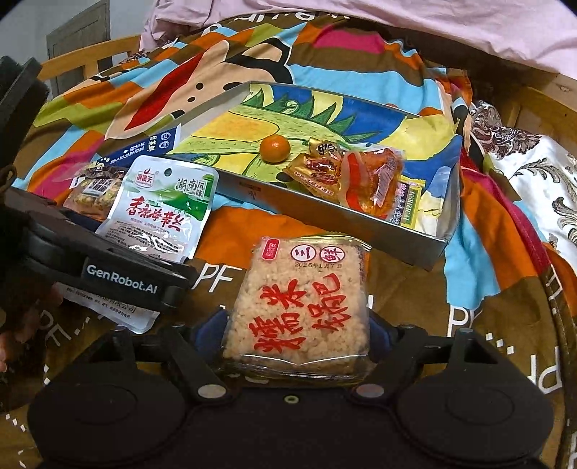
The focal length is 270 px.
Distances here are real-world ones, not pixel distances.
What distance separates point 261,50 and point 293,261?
489mm

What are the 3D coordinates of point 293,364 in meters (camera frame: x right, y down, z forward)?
(0.001, 0.047, 0.103)

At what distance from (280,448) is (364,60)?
1.804ft

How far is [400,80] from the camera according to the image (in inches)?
14.92

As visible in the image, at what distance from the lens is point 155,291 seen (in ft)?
0.365

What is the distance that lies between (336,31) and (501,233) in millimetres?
526

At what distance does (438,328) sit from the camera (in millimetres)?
148

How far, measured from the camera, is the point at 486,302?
142 millimetres

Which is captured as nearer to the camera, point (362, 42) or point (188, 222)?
point (188, 222)

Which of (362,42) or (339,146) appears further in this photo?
(362,42)

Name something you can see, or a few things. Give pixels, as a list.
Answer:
- floral pillow (534, 170)

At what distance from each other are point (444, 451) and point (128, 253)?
0.444 ft

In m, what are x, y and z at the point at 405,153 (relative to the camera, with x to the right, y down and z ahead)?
(0.145, -0.121, 0.307)

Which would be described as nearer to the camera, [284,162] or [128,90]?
[284,162]

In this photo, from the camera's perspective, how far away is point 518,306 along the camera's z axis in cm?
12.0

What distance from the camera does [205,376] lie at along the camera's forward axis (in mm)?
61

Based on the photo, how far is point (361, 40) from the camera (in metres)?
0.418

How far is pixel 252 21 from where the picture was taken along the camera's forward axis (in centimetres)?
47.2
